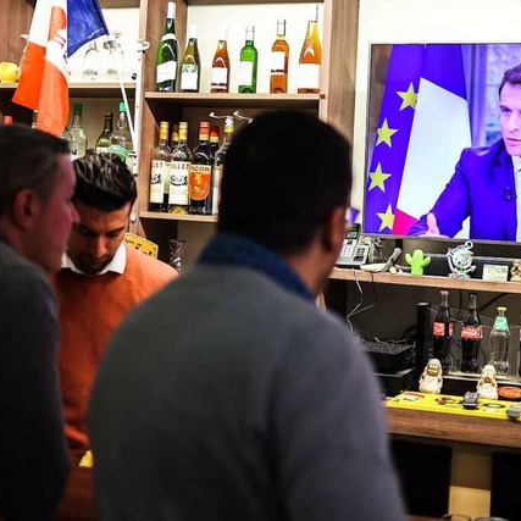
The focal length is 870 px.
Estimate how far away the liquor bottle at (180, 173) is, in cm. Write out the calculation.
Edge pixels: (182, 121), (177, 214)
Physical size ≈ 36.4 cm
Size in the image = sqrt((182 - 177)^2 + (214 - 121)^2) = 93 px
Depth = focal length * physical size / size in the image = 870 * 36.4 / 93 = 340.5 cm
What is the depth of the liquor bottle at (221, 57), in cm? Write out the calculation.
Edge pixels: (222, 29), (219, 92)
Physical size ≈ 25.3 cm
Size in the image = sqrt((222 - 219)^2 + (92 - 29)^2) = 63 px
Depth = focal length * physical size / size in the image = 870 * 25.3 / 63 = 349.4 cm
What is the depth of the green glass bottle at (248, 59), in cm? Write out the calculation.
Edge pixels: (250, 25), (247, 93)
Physical size ≈ 27.0 cm
Size in the image = sqrt((250 - 247)^2 + (93 - 25)^2) = 68 px
Depth = focal length * physical size / size in the image = 870 * 27.0 / 68 = 345.4 cm
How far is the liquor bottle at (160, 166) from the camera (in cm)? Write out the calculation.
Edge pixels: (163, 121), (156, 211)
Physical size ≈ 36.1 cm
Size in the image = sqrt((163 - 156)^2 + (211 - 121)^2) = 90 px
Depth = focal length * physical size / size in the image = 870 * 36.1 / 90 = 349.0 cm
